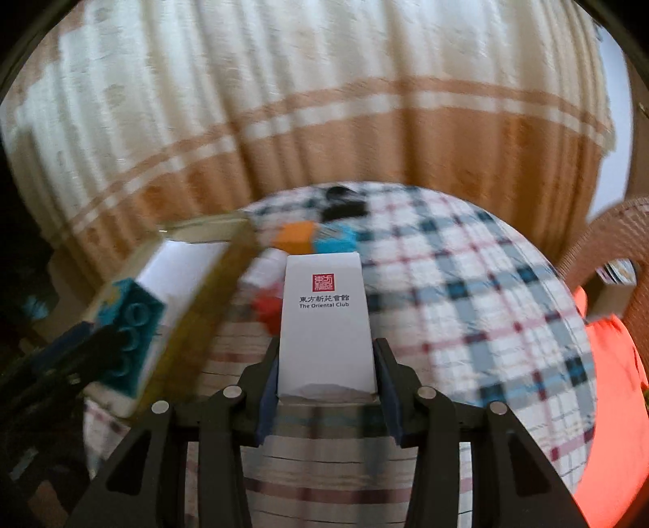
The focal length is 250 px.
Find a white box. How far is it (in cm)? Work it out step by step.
Location: (325, 340)
Edges: (281, 327), (369, 327)
Size in pixels = 369 - 281 = 88 px
Actual size ≈ 4.0 cm
Depth = focal length * actual size / size in pixels = 250 * 4.0 / 88 = 11.4 cm
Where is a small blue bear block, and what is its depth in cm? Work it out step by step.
Location: (332, 237)
Edges: (314, 238), (356, 238)
Size in pixels = 356 - 314 = 42 px
Actual size ≈ 4.5 cm
Depth = focal length * actual size / size in pixels = 250 * 4.5 / 42 = 26.8 cm
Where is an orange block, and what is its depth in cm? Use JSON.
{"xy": [294, 239], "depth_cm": 25.9}
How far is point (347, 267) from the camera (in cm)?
12.8
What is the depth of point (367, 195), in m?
0.37
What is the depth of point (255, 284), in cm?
22.8
